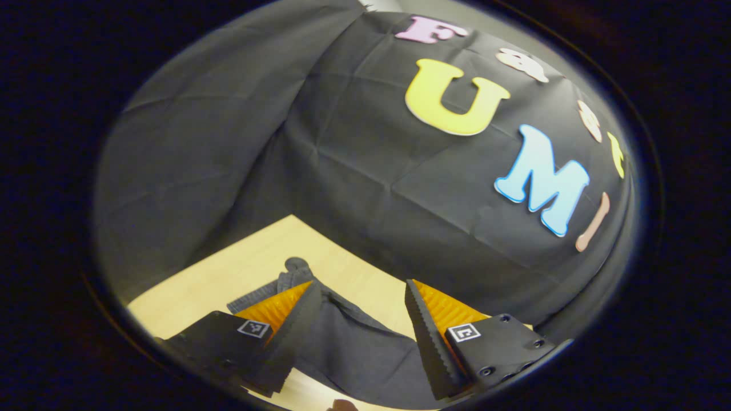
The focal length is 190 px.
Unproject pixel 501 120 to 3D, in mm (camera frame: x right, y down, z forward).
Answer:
(454, -335, 407)

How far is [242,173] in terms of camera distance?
814 millimetres

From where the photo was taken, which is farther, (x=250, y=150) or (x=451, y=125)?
(x=250, y=150)

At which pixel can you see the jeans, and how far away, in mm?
(354,342), 274 mm

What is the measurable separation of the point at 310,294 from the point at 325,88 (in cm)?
87.1

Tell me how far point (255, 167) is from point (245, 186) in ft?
0.466

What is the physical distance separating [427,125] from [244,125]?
78.9 centimetres

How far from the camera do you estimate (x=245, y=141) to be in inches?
27.58

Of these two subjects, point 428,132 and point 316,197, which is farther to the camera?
point 316,197

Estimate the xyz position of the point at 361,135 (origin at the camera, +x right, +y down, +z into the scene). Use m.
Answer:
(-0.013, -0.319, 0.639)

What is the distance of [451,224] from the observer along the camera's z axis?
575 mm

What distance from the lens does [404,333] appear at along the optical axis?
339 millimetres

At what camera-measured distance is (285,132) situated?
789 mm

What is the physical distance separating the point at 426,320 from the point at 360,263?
0.459m

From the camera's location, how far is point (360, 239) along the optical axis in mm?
758

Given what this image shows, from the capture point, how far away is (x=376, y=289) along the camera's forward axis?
452mm

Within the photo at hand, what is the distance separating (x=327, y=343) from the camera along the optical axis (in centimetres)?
25.3

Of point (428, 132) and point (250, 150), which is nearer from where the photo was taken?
point (428, 132)

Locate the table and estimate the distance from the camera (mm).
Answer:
(245, 274), 328 mm
